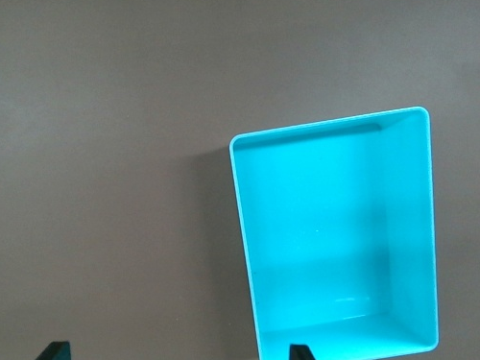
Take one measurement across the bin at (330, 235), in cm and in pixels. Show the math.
Actual size ≈ 25.3 cm
Edges: (245, 256), (434, 228)
Size in pixels = √((434 − 245)² + (256 − 228)²) = 191 px
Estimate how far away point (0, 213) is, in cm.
54.4
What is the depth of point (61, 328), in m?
0.579
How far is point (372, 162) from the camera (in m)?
0.544
